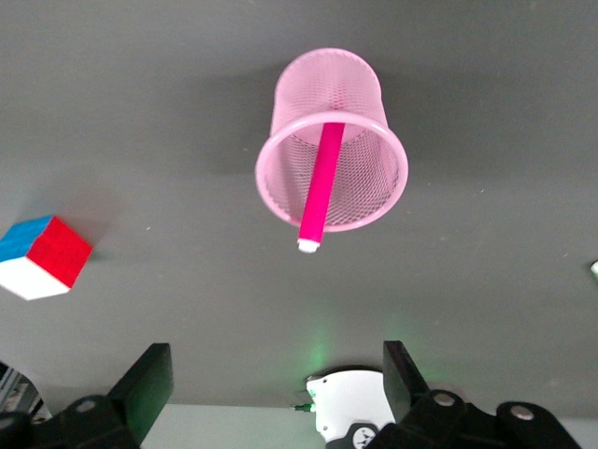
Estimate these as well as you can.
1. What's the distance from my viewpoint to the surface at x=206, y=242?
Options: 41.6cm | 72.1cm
41.6cm
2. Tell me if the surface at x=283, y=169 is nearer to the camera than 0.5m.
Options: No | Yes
Yes
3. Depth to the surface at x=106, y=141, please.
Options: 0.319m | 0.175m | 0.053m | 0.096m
0.319m
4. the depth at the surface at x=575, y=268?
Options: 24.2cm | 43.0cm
43.0cm
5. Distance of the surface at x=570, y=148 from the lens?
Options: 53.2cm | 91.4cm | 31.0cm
31.0cm
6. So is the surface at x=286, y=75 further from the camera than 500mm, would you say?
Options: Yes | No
No
